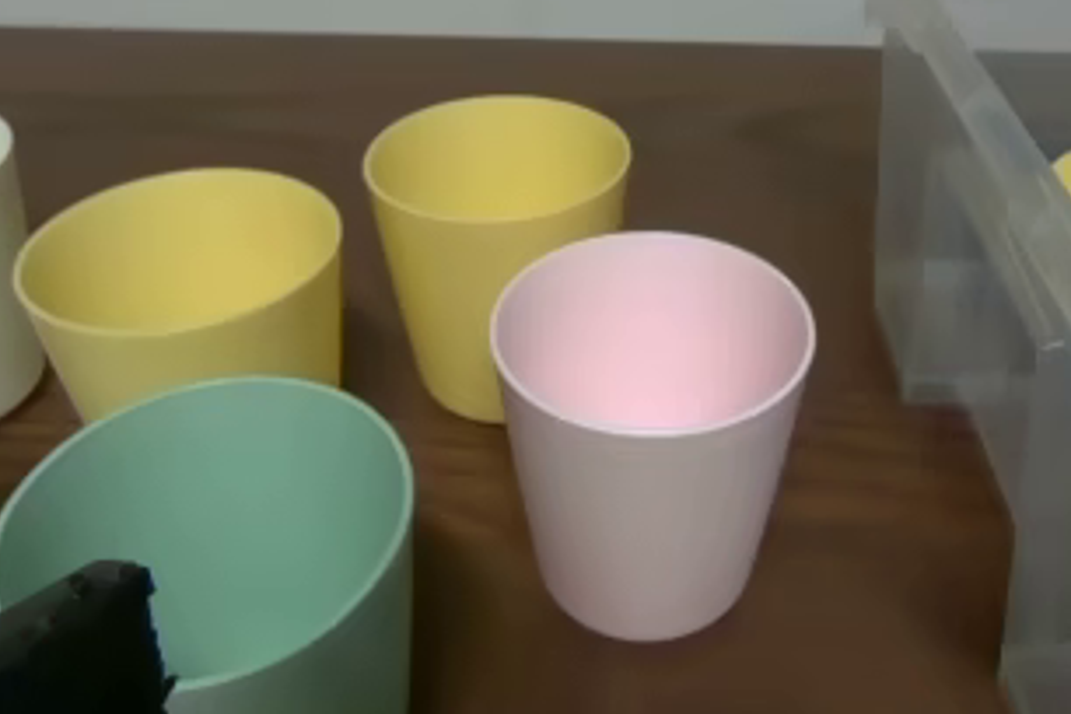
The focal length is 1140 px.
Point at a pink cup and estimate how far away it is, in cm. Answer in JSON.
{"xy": [652, 320], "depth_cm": 30.4}
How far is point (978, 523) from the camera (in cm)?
32.7
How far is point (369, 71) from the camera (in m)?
0.562
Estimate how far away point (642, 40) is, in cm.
60.1
